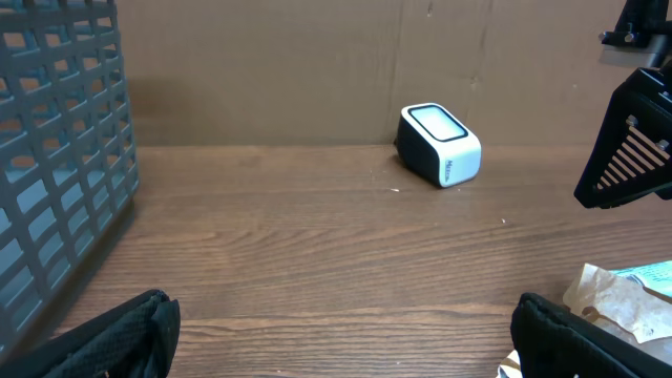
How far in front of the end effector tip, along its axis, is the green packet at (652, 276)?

~0.176 meters

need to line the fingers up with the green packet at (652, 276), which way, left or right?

Right

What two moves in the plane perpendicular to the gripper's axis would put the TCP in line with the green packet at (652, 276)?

0.293 meters to the right; 0.138 meters down

